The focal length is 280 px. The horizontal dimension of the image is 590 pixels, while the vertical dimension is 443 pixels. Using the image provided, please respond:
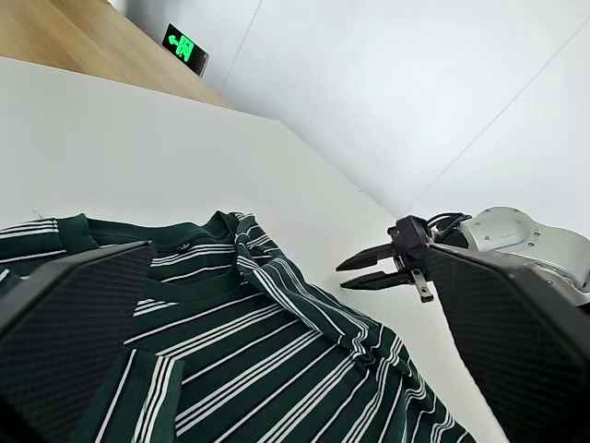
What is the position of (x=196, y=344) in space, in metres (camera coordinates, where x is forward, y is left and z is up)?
(0.189, 0.068, -0.073)

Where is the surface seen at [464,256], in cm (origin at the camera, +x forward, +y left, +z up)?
(7.4, -4.4, -0.5)

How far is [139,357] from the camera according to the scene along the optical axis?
16.0cm

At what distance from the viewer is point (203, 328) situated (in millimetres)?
201

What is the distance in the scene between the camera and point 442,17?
0.705 metres

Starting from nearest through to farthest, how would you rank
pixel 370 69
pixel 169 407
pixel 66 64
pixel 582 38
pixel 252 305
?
pixel 169 407
pixel 252 305
pixel 66 64
pixel 582 38
pixel 370 69

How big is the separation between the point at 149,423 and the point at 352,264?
10.56 inches

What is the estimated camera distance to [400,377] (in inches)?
10.95

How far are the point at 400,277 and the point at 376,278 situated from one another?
0.087 feet

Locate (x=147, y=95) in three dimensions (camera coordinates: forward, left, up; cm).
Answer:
(42.8, 22.8, 21.6)

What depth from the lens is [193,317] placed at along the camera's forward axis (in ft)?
0.667

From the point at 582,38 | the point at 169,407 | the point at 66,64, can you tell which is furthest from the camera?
the point at 582,38

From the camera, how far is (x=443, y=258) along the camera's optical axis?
8.2 cm

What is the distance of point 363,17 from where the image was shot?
2.623ft

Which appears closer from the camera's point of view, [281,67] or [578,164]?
[578,164]

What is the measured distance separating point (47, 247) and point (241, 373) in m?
0.150

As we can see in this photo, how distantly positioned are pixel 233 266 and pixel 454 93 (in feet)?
2.491

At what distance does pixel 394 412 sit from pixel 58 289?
27.5 centimetres

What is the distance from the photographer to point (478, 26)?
671mm

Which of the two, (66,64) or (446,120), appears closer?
(66,64)

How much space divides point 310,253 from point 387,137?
59.4 cm

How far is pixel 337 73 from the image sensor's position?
857 millimetres

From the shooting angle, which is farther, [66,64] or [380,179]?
[380,179]
